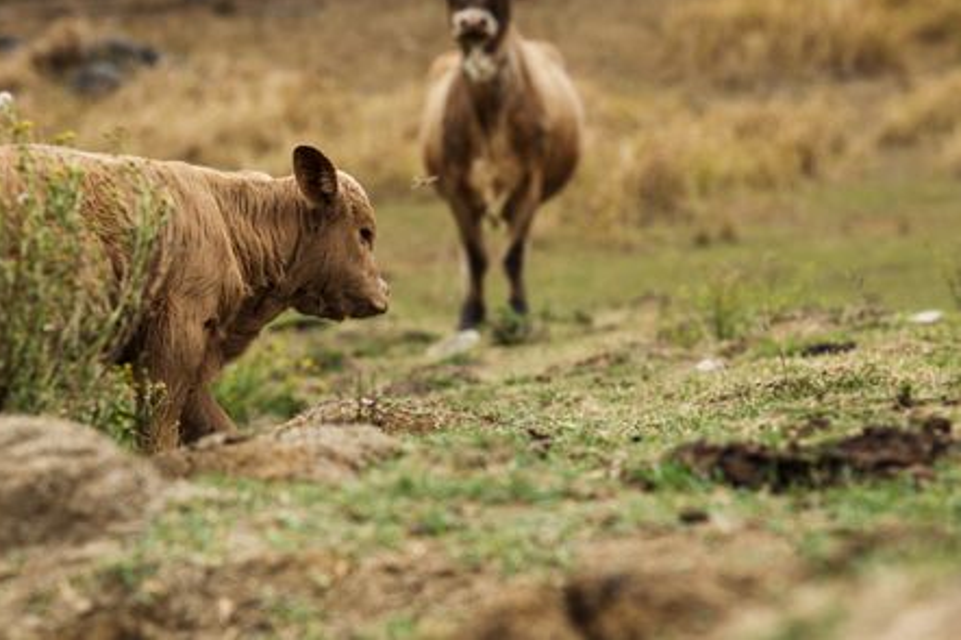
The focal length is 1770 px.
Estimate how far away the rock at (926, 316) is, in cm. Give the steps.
Edges: (908, 319), (943, 314)
True size ≈ 23.3 cm
Apparent size = √((943 − 908)² + (319 − 314)²) = 35 px
Distance from the camera = focal length × true size / apparent size = 1770 × 23.3 / 35 = 1178.3 cm
